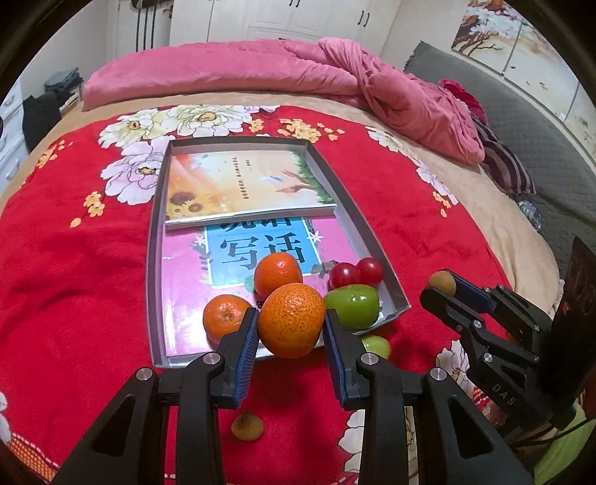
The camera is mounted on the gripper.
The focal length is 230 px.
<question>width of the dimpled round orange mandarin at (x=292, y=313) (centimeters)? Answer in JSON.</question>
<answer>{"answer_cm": 3.0}</answer>
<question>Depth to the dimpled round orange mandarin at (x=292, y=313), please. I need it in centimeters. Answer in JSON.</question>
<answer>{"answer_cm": 10.1}</answer>
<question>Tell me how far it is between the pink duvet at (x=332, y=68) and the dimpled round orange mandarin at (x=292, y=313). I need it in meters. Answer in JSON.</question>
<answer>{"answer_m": 0.835}</answer>
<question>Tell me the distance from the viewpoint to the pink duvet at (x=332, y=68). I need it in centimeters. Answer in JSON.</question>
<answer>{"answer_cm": 58.6}</answer>
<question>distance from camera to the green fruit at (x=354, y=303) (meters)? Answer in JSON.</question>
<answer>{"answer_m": 0.173}</answer>
